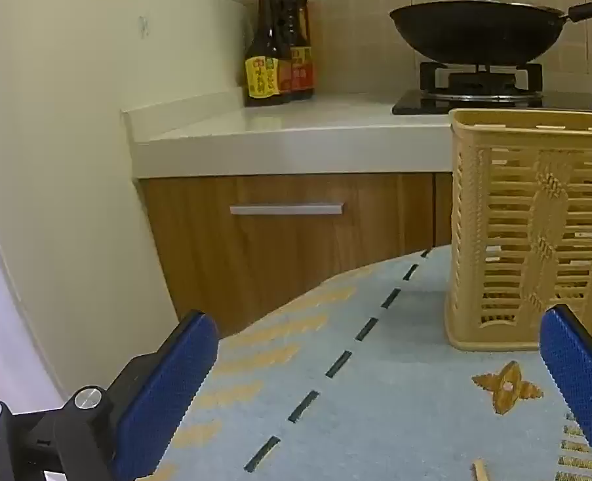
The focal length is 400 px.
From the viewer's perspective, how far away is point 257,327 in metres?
0.300

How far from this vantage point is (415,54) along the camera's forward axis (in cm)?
87.0

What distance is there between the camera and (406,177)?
41.9 centimetres

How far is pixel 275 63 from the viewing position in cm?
73.5

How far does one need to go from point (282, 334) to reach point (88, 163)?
13.16 inches

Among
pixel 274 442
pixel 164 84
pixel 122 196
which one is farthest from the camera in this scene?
pixel 164 84

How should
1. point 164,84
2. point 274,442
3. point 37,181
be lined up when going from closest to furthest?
point 274,442 < point 37,181 < point 164,84

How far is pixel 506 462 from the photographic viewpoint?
160mm

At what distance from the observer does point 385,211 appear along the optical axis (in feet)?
1.465

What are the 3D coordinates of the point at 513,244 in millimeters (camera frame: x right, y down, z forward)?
(120, 4, 202)

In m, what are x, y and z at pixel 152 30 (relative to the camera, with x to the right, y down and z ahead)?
(-0.233, -0.304, 0.524)

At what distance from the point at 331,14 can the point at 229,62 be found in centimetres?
33.1

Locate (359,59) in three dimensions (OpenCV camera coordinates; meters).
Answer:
(0.146, -0.448, 0.918)

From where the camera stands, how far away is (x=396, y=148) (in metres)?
0.404

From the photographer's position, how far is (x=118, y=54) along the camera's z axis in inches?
18.45

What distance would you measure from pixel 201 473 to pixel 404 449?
0.108 m

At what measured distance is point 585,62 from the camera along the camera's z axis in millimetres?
729

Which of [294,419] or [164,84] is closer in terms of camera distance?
[294,419]

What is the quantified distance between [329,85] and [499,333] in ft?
2.847

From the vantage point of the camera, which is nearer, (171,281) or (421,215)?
(421,215)

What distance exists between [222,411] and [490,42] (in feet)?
1.965

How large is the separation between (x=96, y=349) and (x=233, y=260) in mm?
225

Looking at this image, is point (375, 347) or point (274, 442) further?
point (375, 347)
